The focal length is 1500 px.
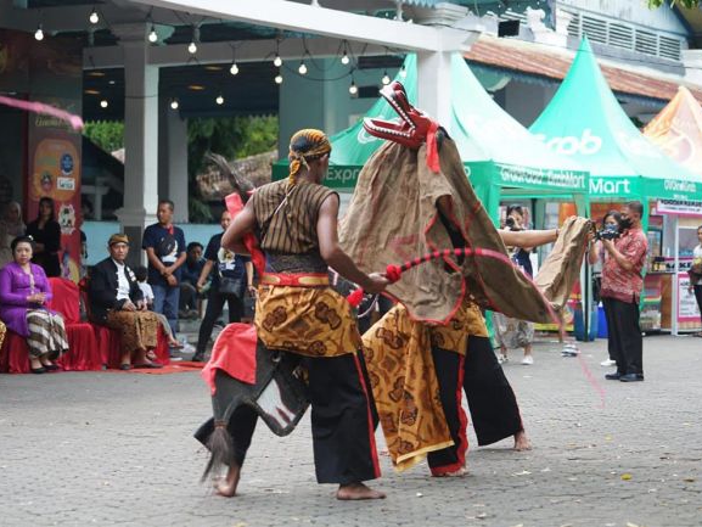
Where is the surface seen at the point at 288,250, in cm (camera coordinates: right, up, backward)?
(-31, 7, -748)

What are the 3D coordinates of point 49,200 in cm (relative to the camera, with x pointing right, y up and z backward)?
(-354, 74, -1758)

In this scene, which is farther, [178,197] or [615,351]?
[178,197]

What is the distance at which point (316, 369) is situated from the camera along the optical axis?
24.6 ft

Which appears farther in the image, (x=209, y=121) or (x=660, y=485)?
(x=209, y=121)

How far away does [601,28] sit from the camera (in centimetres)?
3202

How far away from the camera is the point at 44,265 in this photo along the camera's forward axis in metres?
17.4

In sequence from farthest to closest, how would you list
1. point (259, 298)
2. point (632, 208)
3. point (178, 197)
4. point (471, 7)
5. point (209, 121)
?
point (209, 121) → point (178, 197) → point (471, 7) → point (632, 208) → point (259, 298)

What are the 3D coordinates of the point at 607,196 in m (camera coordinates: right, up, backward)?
(3.61, 0.94, -21.08)

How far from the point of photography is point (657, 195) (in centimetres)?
2148

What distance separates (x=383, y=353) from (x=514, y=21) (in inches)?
489

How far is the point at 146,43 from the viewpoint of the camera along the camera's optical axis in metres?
20.1

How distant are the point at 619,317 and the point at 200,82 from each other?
14077mm

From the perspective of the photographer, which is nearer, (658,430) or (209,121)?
(658,430)

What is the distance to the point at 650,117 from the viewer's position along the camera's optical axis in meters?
30.5

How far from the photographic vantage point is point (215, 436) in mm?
7412

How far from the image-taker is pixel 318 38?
19.7 meters

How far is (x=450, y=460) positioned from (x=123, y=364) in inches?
307

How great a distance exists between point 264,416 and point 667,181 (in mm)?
15292

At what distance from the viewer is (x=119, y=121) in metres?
33.4

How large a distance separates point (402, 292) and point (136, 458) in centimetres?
197

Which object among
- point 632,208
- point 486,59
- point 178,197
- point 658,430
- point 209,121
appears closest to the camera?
point 658,430

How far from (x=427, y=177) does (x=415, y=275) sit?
1.87ft
